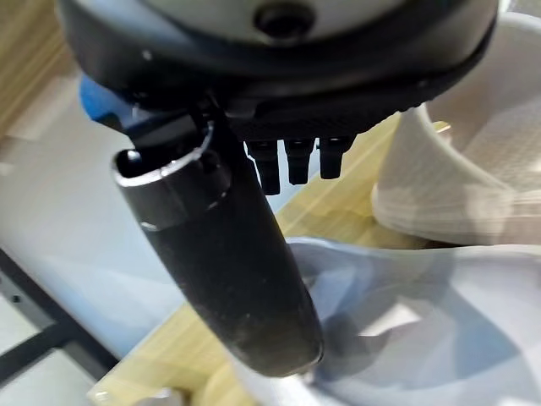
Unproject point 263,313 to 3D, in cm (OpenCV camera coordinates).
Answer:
(-0.2, 3.2, 7.8)

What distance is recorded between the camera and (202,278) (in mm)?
66

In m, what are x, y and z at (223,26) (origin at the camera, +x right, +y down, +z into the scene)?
(-0.007, -0.028, 0.039)

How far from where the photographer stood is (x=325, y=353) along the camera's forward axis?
0.541 ft

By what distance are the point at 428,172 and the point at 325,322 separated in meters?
0.111

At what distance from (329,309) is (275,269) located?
4.41 inches

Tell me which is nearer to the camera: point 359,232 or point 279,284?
point 279,284

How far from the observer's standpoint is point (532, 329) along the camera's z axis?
12.7 cm

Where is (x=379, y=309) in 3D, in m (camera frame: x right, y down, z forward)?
(0.067, 0.061, 0.156)

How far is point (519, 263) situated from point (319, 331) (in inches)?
4.16

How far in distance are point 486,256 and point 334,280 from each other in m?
0.083

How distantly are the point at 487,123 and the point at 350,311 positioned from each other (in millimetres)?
137

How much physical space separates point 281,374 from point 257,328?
37mm

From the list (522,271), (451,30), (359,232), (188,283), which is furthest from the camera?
(359,232)

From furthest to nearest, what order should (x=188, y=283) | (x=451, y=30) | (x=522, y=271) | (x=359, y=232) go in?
1. (x=359, y=232)
2. (x=522, y=271)
3. (x=188, y=283)
4. (x=451, y=30)

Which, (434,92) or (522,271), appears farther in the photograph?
(522,271)

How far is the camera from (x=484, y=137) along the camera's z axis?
0.149m

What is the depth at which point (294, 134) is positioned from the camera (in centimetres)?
7.4

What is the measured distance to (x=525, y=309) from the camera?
0.126 meters

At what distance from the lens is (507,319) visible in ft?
0.445

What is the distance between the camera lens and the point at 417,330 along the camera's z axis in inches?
5.83

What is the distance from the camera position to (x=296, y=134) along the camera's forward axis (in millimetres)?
73

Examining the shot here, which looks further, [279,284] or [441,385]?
[441,385]
